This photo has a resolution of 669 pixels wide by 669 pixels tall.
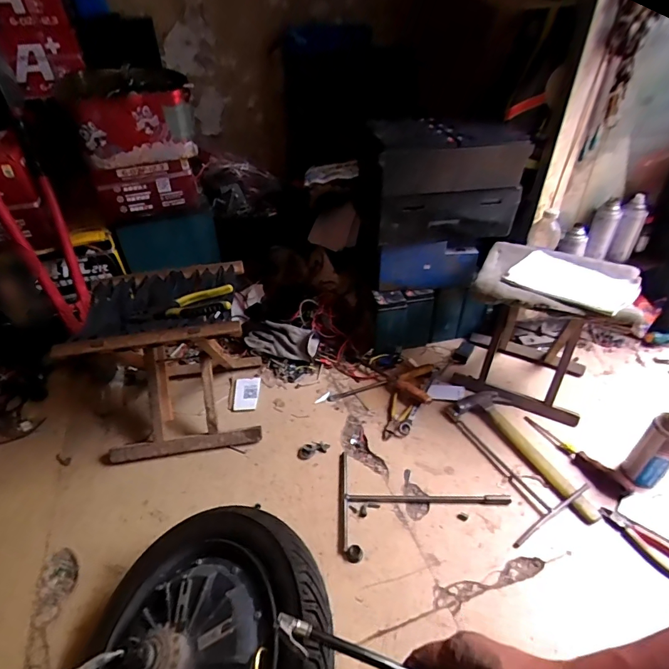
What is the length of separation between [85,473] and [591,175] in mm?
1388

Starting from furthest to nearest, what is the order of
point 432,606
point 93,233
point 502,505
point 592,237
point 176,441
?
point 592,237, point 93,233, point 176,441, point 502,505, point 432,606

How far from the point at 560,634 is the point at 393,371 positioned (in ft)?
1.901

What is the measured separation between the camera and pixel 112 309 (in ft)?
2.684

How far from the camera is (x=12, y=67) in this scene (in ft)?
3.300

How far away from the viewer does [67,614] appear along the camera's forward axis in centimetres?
65.2

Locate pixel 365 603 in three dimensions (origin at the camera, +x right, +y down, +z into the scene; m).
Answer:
(0.048, 0.417, 0.656)

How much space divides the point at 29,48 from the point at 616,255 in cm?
159.2

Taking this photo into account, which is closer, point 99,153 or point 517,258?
point 99,153

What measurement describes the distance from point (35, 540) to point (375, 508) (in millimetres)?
607

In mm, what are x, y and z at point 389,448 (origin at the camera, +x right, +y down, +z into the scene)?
(114, 238, 880)

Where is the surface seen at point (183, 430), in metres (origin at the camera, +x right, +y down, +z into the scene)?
(-0.331, 0.210, 0.926)

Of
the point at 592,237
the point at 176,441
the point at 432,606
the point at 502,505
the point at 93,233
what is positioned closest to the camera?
the point at 432,606

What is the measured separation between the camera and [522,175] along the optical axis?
41.64 inches

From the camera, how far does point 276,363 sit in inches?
41.86

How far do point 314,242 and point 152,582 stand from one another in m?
0.886

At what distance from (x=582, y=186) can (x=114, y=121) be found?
1.127 meters

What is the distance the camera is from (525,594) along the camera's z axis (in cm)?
66.9

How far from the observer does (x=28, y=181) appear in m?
0.855

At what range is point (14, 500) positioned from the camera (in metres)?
0.806

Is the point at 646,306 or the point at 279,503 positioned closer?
the point at 279,503

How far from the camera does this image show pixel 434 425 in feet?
3.039

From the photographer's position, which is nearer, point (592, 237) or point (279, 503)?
point (279, 503)
